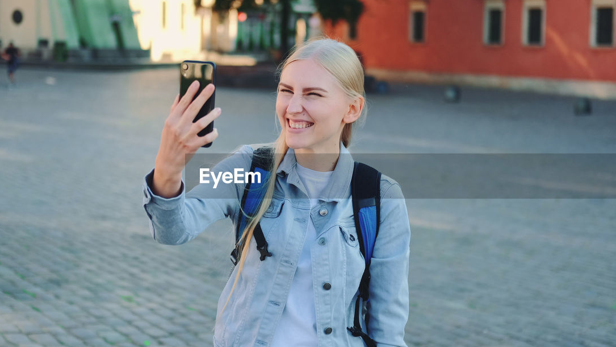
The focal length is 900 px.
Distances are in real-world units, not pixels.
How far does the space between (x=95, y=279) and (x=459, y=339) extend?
2.83m

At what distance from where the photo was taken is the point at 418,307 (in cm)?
662

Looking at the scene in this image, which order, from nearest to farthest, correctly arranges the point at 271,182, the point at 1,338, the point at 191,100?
the point at 191,100 → the point at 271,182 → the point at 1,338

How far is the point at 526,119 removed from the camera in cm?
2355

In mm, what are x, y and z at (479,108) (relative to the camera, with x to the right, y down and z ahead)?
(5146, -1934, 27088)

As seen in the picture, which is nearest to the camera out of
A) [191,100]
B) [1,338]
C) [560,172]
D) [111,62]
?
[191,100]

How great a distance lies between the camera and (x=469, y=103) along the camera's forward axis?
29.1 metres

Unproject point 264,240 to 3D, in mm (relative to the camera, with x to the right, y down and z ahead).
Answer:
(-118, 180, 2430)

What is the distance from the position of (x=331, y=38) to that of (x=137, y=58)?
50.1 m

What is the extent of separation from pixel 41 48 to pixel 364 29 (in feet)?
54.4

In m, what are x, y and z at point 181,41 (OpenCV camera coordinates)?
(-8.12, -8.50, 57.81)

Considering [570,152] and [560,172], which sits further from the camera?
[570,152]

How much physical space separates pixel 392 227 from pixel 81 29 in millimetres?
48372

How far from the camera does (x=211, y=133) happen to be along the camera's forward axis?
6.86ft

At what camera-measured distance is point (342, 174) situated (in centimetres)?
254

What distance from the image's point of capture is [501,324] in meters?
6.22

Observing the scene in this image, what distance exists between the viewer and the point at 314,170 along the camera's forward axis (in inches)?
100

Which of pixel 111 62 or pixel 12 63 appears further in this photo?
pixel 111 62

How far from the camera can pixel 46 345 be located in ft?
17.3

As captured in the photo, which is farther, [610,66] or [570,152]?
[610,66]

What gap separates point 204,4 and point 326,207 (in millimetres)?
35090

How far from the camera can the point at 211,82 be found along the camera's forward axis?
209cm

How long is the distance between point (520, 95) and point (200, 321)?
2912 cm
